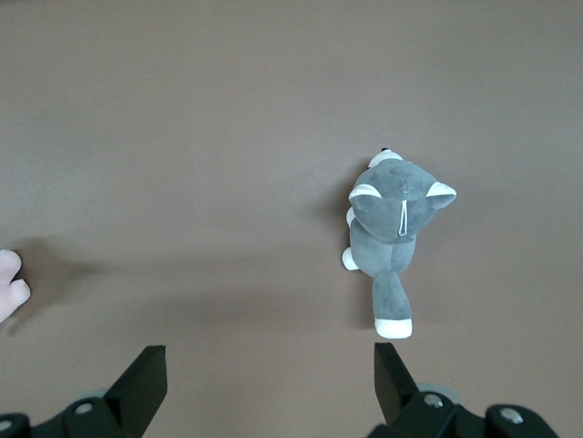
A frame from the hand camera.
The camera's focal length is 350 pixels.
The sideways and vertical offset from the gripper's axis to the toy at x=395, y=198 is 14.6 cm to the right and 5.4 cm up.
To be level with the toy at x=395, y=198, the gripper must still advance 29.9 cm.
